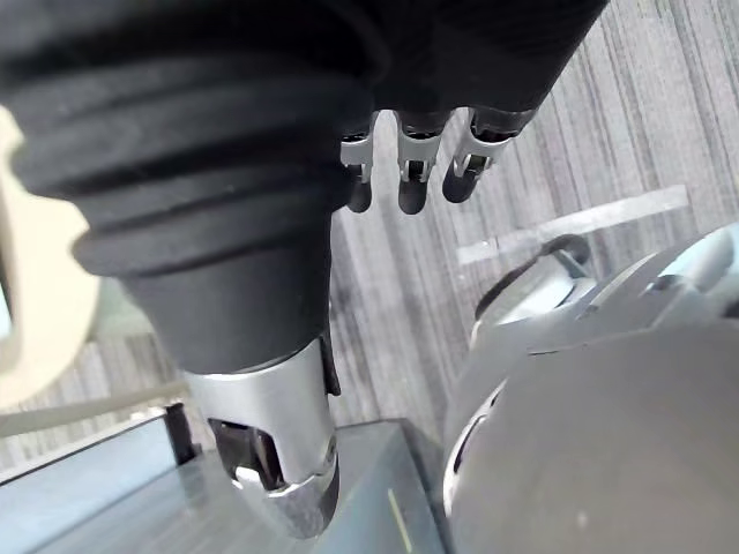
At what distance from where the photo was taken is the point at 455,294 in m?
0.567

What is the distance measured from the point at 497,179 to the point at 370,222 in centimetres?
21.3

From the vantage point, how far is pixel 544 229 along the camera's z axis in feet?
1.724

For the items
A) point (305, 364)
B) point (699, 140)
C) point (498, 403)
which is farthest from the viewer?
point (699, 140)

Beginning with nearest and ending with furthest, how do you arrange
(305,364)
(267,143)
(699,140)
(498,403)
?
(267,143) → (305,364) → (498,403) → (699,140)

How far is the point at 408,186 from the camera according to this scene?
0.182m

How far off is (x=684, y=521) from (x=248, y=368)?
109 millimetres

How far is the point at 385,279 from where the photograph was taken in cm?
60.4

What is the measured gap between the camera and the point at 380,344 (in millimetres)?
609

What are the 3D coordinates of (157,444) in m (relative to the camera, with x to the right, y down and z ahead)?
(-0.429, 0.328, 0.739)

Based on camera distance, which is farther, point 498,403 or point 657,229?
point 657,229

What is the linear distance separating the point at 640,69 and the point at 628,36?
0.051 metres

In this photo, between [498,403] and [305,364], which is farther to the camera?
[498,403]

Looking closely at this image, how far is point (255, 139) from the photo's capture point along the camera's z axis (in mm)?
49

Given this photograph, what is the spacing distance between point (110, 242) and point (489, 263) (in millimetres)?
554

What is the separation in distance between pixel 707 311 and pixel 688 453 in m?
0.060

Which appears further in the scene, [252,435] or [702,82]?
[702,82]

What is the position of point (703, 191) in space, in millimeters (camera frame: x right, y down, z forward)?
(455, -131, 460)

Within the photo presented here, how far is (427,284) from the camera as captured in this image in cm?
58.0

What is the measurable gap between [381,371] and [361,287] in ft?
0.489

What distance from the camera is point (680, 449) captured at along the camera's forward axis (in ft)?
0.302

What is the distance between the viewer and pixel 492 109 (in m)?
0.091

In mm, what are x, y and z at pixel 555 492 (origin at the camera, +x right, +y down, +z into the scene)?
(64, 66, 115)
